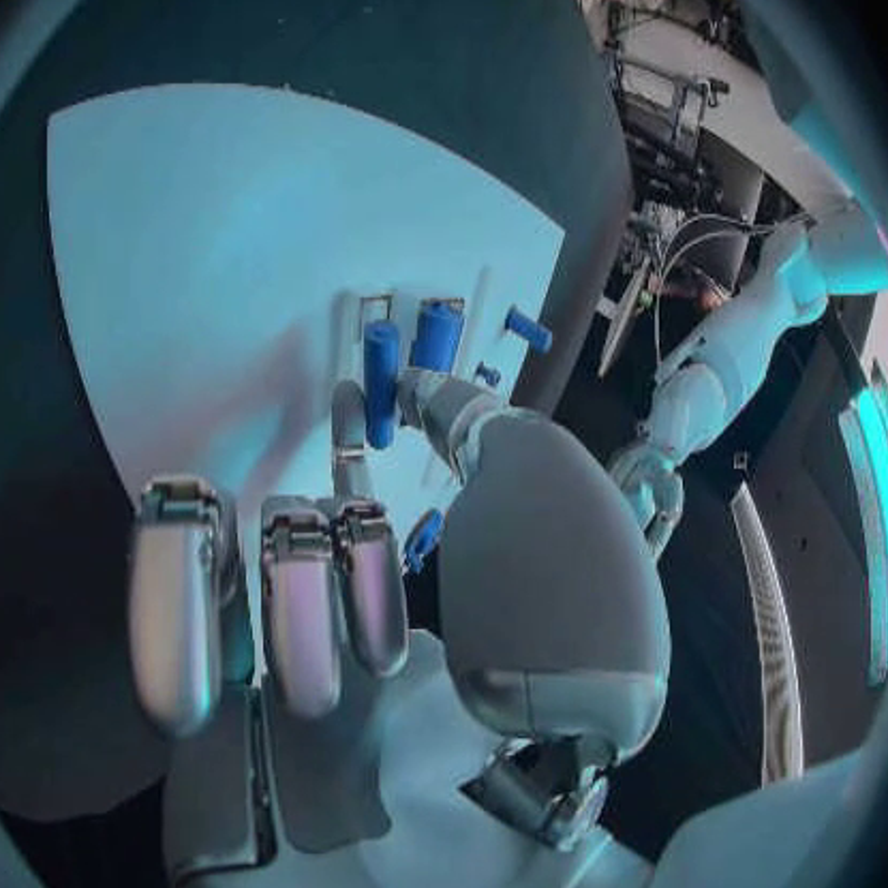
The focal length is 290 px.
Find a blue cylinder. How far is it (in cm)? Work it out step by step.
Location: (437, 334)
Opposite edges: (417, 331), (459, 342)
Apparent size = sqrt((459 - 417)^2 + (342 - 331)^2) = 43 px
True size ≈ 2.4 cm
Distance = focal length * true size / apparent size = 290 * 2.4 / 43 = 16.2 cm
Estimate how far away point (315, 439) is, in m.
0.159
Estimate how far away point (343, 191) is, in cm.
9.9
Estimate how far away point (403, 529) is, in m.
0.313
